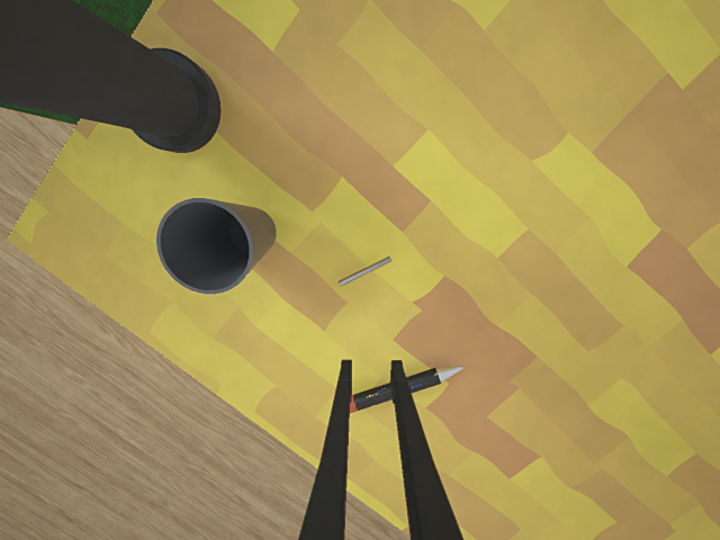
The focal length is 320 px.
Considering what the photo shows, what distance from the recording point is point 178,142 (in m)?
0.31

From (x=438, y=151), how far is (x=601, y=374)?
0.32 m

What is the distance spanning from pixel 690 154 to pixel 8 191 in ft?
5.50

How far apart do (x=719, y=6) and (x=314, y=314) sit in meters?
0.48

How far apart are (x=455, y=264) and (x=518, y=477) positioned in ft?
0.98

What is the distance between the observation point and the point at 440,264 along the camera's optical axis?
1.168 feet

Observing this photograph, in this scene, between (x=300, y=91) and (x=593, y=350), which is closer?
(x=300, y=91)

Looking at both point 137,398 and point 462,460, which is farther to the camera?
point 137,398

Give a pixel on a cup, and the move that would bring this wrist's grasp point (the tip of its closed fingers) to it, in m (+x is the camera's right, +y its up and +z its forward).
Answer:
(213, 243), offset (-0.149, 0.077, 0.154)

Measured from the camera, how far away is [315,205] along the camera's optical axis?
1.129ft

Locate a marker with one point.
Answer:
(414, 381)

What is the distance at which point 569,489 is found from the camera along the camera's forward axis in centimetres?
42.2

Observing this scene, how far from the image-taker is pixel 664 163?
32.7 cm

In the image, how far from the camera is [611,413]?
0.39 m

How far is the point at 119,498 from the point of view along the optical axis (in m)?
1.36

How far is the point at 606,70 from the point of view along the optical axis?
0.31m

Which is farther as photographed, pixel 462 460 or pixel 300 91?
pixel 462 460

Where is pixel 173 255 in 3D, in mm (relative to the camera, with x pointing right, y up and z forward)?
(-151, 11, 263)

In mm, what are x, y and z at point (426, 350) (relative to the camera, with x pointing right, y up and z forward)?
(78, -94, 380)
